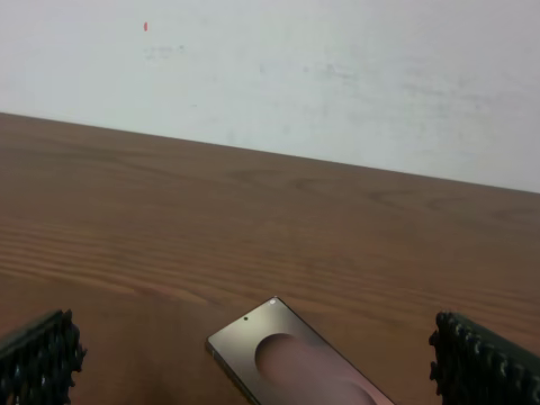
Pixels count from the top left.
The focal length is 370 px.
The 3D distance between the spot at (x=104, y=205) and the spot at (x=466, y=325) comes to 0.403 meters.
Looking at the spot at (x=52, y=100) and the spot at (x=104, y=205), the camera sits closer to the spot at (x=104, y=205).
Comparing how far the spot at (x=116, y=293) and the spot at (x=69, y=25) are from the camera, the farther is the spot at (x=69, y=25).
From the viewpoint of this photo, the spot at (x=376, y=111) is 0.583 meters away.
